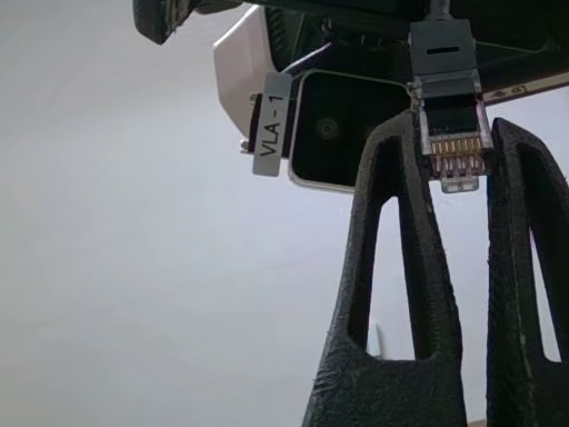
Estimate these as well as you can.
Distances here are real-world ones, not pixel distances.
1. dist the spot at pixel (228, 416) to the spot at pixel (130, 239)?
Straight line: 59.7 cm.
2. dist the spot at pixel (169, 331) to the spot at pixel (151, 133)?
Straight line: 65.6 cm.
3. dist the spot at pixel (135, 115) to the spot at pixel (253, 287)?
Straight line: 75.9 cm.
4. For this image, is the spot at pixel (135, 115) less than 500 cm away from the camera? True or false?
True
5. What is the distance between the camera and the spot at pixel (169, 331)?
I'd estimate 186.9 cm.
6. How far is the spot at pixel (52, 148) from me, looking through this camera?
About 231.7 cm.
